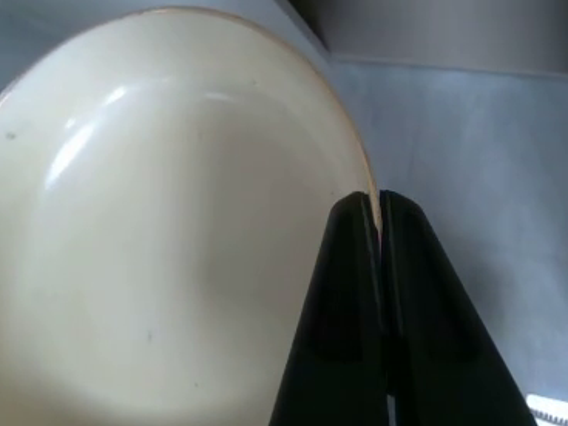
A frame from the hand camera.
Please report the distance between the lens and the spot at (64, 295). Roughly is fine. Around 7 inches
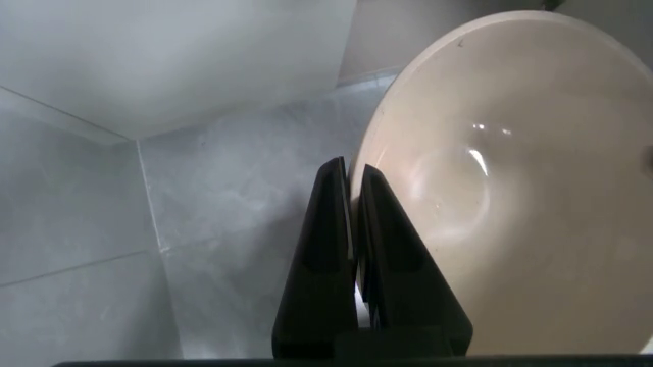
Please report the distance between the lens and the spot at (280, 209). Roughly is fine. Around 28 inches
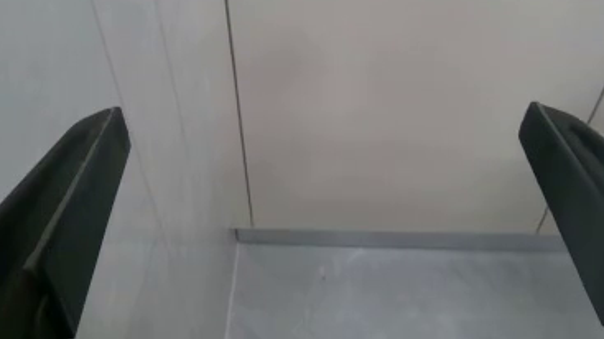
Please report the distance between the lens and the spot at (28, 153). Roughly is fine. Around 8 inches
